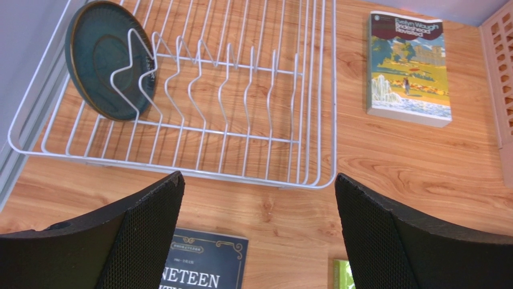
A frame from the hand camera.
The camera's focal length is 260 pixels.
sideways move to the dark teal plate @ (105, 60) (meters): left: 0.183
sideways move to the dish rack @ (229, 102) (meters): left: 0.048
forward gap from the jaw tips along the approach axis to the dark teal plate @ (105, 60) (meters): 0.190
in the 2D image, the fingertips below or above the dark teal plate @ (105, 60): below
